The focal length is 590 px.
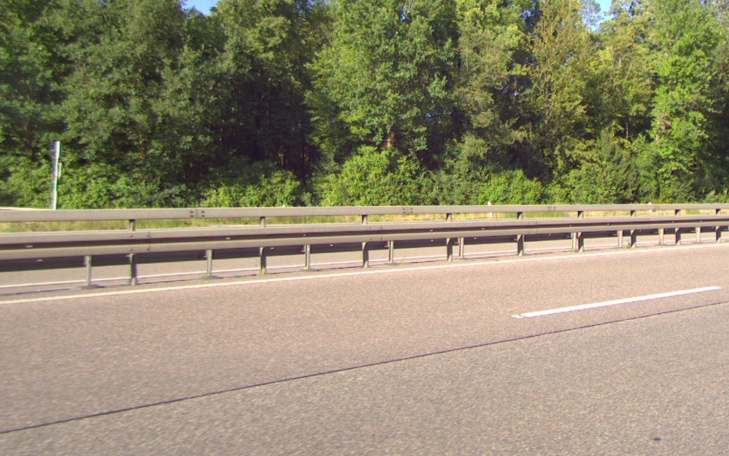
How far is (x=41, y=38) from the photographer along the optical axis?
1212 inches

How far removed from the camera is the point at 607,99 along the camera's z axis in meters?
48.5

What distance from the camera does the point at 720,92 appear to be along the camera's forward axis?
54.0 meters

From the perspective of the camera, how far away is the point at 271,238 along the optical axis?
388 inches

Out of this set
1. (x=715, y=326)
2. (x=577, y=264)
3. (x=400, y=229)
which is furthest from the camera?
(x=400, y=229)

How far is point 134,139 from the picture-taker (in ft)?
112

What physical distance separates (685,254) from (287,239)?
8.15 metres

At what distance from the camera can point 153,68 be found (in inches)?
1224

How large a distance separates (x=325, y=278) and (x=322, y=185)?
88.7ft

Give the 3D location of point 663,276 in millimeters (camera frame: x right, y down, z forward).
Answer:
(4812, 751, 9149)

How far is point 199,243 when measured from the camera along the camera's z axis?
30.4 feet

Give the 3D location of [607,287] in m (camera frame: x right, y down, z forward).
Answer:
(3.50, 0.82, 8.26)

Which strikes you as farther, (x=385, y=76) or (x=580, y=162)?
(x=580, y=162)

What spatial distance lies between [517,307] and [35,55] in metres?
30.8

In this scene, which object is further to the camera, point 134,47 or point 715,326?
point 134,47

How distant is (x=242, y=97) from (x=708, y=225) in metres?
33.2

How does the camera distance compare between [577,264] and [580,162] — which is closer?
[577,264]

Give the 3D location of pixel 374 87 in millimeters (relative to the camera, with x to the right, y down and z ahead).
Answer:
(689, -8385, 36116)

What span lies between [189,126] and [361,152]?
979 centimetres

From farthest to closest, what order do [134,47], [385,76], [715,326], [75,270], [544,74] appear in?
1. [544,74]
2. [385,76]
3. [134,47]
4. [75,270]
5. [715,326]

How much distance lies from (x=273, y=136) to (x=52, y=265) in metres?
35.6

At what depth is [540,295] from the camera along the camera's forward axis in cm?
757

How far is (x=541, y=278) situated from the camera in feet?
29.3
